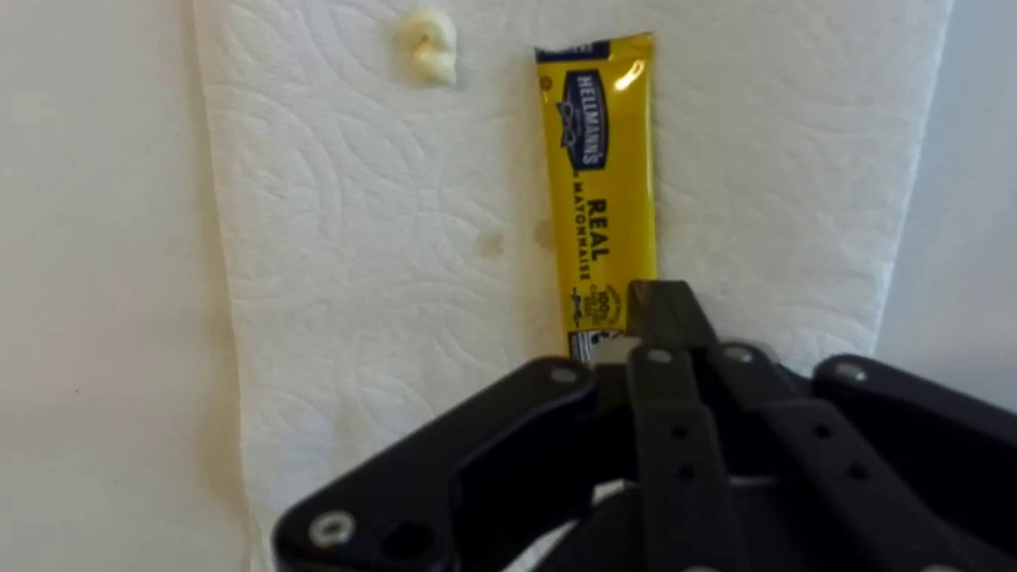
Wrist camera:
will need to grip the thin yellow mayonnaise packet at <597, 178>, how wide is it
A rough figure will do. 27 mm
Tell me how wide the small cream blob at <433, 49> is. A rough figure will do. 12 mm
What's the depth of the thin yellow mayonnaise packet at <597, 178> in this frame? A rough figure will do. 177 mm
